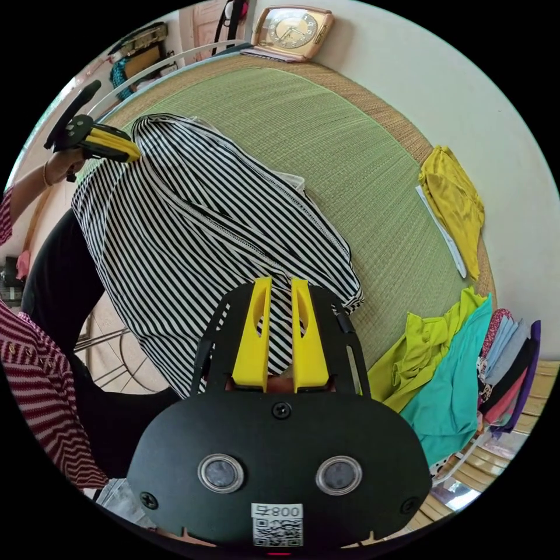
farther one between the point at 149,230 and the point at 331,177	The point at 331,177.
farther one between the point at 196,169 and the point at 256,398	The point at 196,169.
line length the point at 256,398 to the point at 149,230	25 cm.
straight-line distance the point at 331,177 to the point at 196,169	22 cm.
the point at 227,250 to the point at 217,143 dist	20 cm.
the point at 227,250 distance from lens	19 cm.
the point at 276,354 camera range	19 cm.
